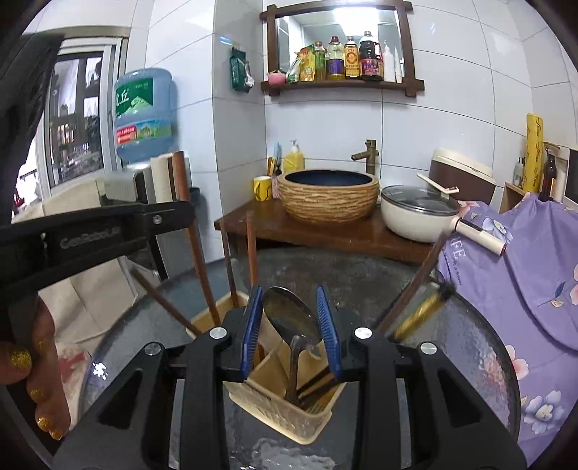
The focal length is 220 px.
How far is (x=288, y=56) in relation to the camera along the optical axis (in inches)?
34.43

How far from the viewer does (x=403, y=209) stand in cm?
57.8

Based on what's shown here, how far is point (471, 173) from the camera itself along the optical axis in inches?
22.99

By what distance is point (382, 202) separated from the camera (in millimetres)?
675

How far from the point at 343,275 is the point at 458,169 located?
1.947 ft

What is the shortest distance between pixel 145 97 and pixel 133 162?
10.87 inches

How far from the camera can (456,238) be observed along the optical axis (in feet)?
1.78

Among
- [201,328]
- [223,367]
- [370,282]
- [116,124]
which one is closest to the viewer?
[223,367]

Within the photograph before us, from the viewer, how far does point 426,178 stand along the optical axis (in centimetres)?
61.5

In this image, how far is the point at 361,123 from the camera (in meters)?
0.90

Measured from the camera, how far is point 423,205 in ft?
1.85

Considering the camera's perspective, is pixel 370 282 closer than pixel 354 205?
Yes

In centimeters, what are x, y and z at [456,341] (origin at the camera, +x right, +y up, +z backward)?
(30.4, -19.6, -28.4)

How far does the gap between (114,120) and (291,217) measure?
0.99m

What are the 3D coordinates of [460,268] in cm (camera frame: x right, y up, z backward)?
(50.6, -10.3, -50.5)

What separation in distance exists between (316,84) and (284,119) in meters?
0.27

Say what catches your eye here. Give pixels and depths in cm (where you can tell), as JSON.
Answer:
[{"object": "metal spoon", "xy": [291, 318]}, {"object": "basket", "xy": [267, 401], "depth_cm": 13.7}]

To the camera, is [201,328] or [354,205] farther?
[354,205]
